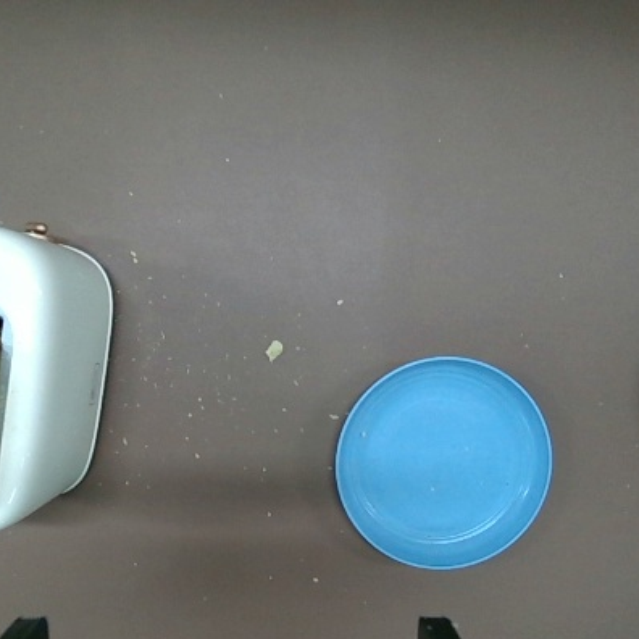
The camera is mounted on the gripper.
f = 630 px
the blue plate seen at column 442, row 471 how wide
Options: 0.04 m | 0.02 m | 0.20 m | 0.09 m
0.20 m
